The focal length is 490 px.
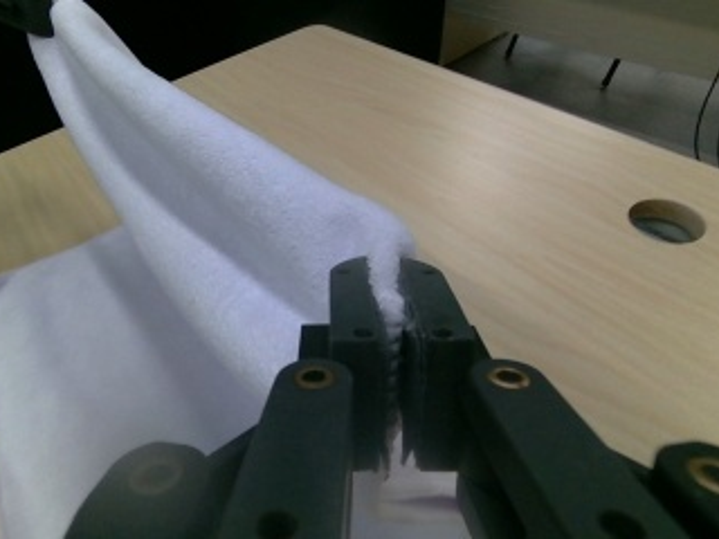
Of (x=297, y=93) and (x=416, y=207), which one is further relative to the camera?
(x=297, y=93)

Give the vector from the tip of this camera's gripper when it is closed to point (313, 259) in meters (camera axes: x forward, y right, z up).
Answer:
(0.029, -0.017, 0.011)

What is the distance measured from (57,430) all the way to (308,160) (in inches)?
11.82

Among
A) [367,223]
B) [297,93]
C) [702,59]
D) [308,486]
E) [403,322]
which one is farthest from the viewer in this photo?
[702,59]

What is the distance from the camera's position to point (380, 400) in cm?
8.0

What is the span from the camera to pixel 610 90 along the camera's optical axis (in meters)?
1.736

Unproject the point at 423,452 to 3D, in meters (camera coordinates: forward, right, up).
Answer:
(0.081, 0.011, -0.030)

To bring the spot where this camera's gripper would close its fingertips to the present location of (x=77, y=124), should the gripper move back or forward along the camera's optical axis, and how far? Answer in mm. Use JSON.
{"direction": "forward", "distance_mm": 114}

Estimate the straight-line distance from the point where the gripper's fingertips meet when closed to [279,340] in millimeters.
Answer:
51

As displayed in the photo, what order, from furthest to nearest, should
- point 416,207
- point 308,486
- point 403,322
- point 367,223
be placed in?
point 416,207 > point 367,223 > point 403,322 > point 308,486

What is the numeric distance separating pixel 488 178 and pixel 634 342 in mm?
179

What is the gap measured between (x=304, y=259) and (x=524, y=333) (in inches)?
8.23

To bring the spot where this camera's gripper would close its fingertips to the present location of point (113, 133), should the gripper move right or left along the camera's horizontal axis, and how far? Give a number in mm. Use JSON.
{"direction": "left", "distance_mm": 114}

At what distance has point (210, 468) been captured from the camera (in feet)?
0.183

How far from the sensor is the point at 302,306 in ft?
0.499

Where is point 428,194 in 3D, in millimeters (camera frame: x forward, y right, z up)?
(412, 57, 63)

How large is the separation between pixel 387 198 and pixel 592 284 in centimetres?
17.0

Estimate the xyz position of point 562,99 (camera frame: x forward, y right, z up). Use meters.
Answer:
(1.728, 0.706, 0.591)

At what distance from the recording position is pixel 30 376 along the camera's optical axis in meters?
0.320

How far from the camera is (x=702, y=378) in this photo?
0.916ft

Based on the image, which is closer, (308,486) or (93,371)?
(308,486)

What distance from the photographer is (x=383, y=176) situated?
435 millimetres

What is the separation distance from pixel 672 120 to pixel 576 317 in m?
1.601

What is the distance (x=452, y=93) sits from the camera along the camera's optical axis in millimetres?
526

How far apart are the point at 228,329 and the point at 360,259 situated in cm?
6.7

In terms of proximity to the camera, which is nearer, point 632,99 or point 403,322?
point 403,322

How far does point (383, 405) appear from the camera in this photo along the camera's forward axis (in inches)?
3.19
